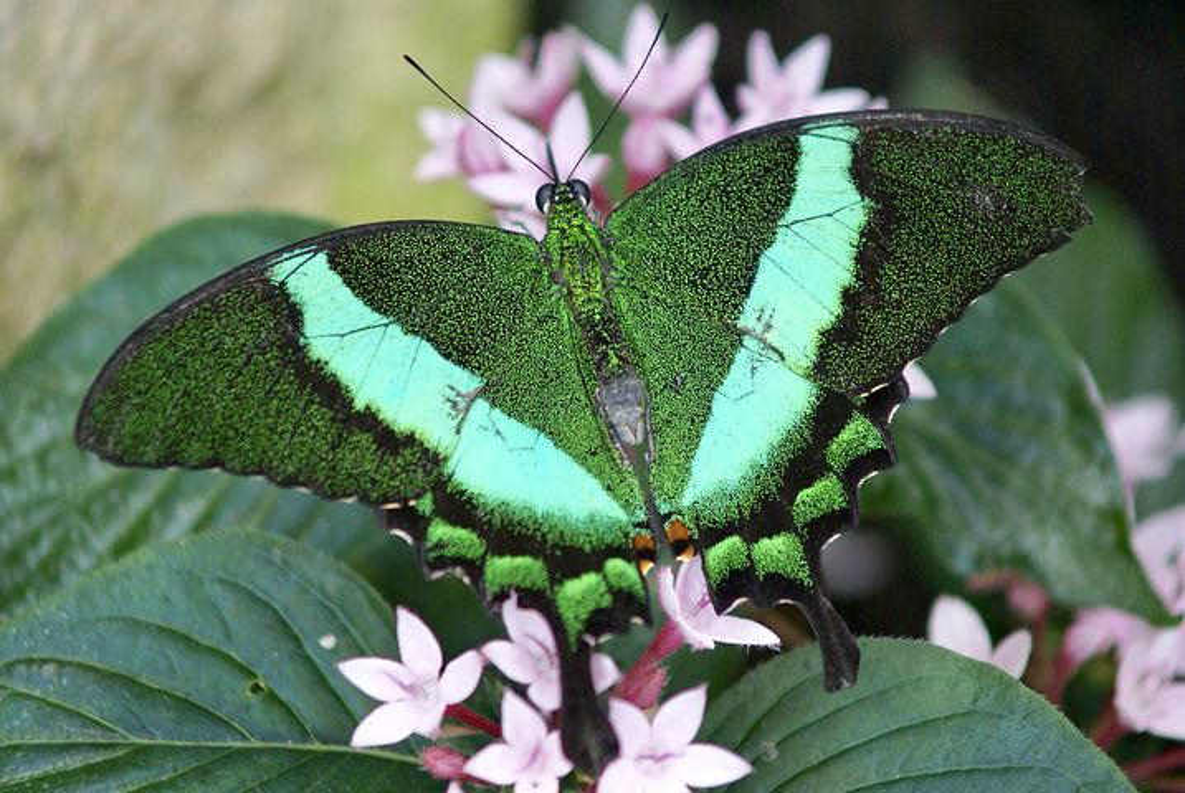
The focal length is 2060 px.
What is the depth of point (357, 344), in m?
0.164
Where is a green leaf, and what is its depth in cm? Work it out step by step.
Position in the image: (1012, 465)
Edge pixels: (952, 329), (1081, 603)
Size in the image = √((1081 − 952)² + (603 − 329)²) = 303 px
Actual size ≈ 2.9 cm
Distance from the camera = focal length × actual size ÷ size in the image = 2060 × 2.9 ÷ 303 = 19.7 cm
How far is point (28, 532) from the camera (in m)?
0.194
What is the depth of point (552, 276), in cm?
17.3
